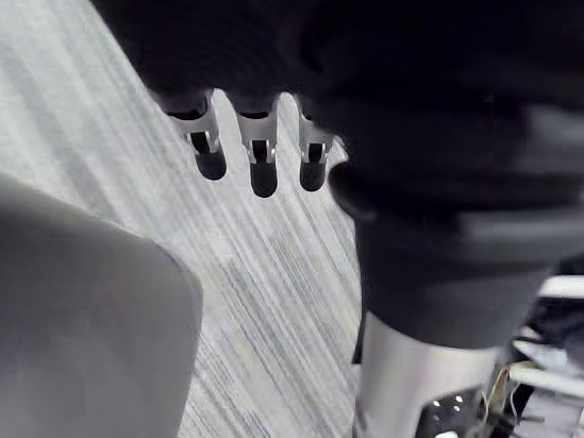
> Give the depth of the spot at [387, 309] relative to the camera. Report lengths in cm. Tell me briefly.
11.0 centimetres or so.
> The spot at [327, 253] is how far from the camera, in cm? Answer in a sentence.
The depth is 77.3 centimetres.
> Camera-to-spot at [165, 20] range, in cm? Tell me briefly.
7.7 centimetres.
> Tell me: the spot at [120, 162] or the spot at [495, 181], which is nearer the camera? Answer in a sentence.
Pretty sure it's the spot at [495, 181].
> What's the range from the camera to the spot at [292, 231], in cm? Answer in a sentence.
I'd estimate 72.8 centimetres.
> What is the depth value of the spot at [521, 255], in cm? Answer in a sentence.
It's about 8.1 centimetres away.
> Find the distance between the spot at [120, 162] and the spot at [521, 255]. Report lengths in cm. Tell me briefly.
Looks like 58.1 centimetres.
